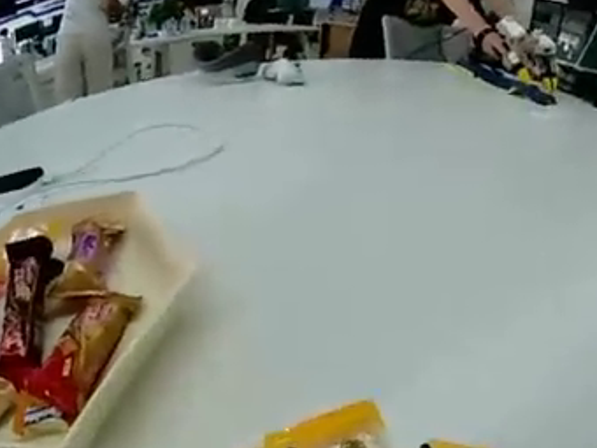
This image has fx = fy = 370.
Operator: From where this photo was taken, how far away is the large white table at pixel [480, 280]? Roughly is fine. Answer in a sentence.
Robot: In camera coordinates, the large white table at pixel [480, 280] has a depth of 22 cm.
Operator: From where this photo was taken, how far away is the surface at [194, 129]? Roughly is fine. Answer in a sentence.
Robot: In camera coordinates, the surface at [194, 129] has a depth of 47 cm.
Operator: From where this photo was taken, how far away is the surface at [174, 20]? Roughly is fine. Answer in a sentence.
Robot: In camera coordinates, the surface at [174, 20] has a depth of 250 cm.
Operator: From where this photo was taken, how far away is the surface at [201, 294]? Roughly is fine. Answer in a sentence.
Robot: In camera coordinates, the surface at [201, 294] has a depth of 22 cm.
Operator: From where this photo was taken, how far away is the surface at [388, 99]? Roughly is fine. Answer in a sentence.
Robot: In camera coordinates, the surface at [388, 99] has a depth of 62 cm.
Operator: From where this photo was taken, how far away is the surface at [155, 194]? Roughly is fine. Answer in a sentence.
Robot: In camera coordinates, the surface at [155, 194] has a depth of 32 cm.
